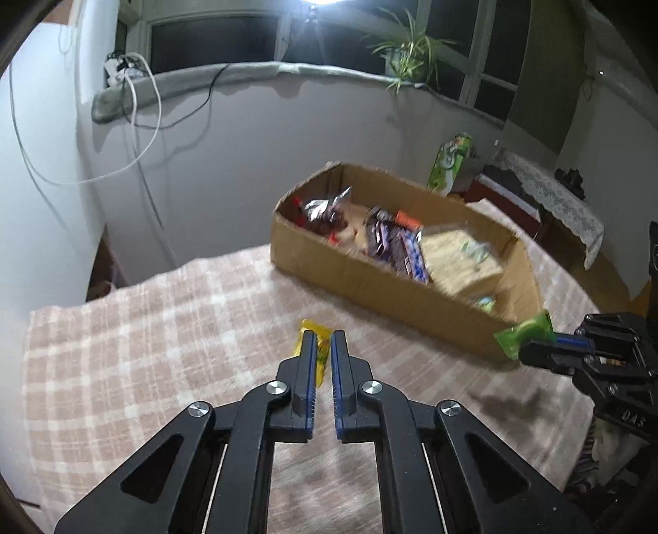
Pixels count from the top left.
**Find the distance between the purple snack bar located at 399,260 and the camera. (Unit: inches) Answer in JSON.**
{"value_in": 8.2}

